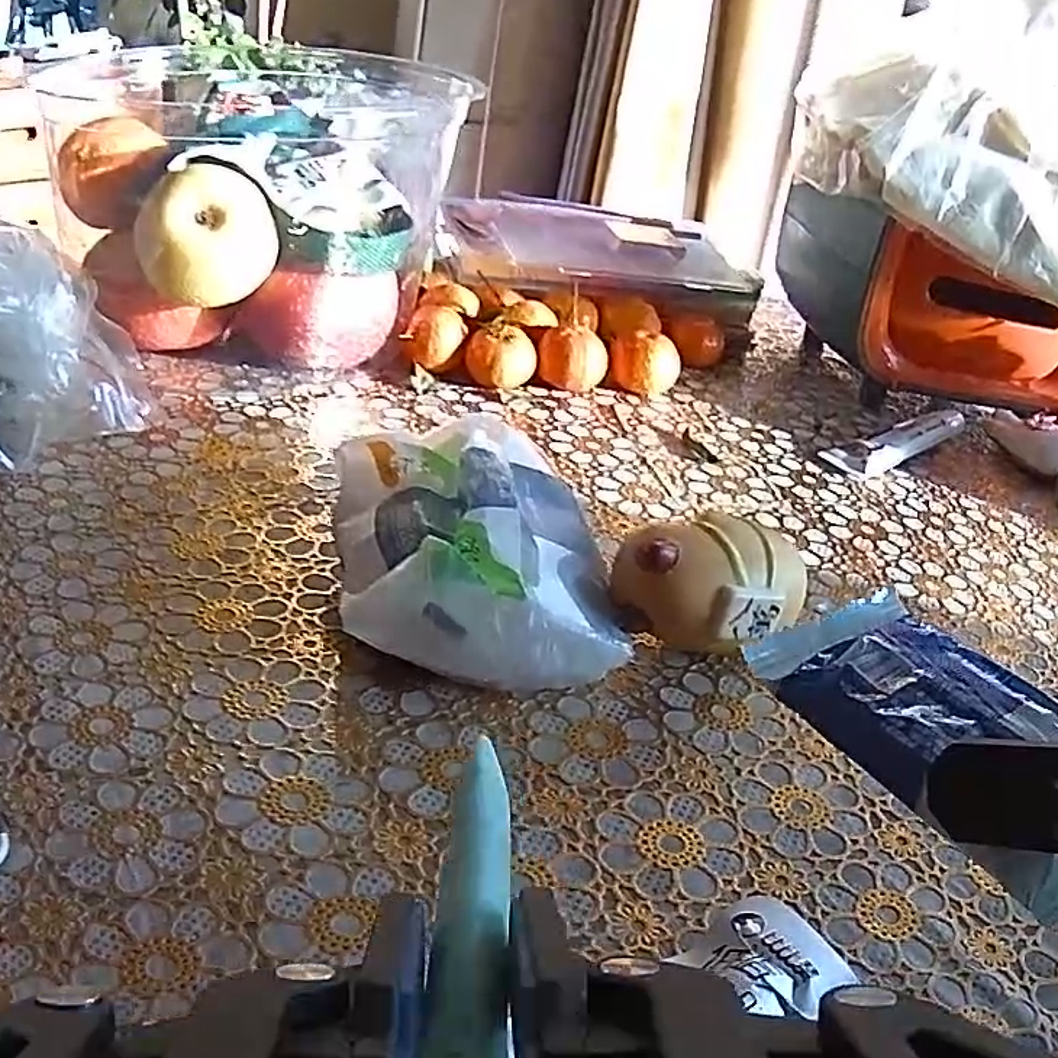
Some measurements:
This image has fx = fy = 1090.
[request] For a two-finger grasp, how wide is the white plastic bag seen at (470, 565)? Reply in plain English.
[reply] About 8.5 centimeters, judging by the image.
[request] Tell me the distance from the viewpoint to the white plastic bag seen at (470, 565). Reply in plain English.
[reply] I'd say 32.9 centimeters.
